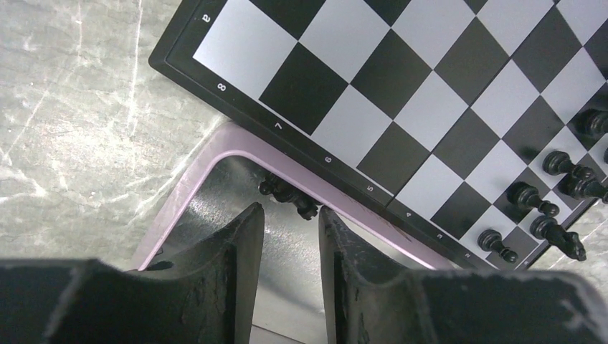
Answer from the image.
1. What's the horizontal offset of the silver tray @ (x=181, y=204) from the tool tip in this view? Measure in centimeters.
left: 4.3
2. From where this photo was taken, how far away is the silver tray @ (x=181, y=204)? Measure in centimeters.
12.3
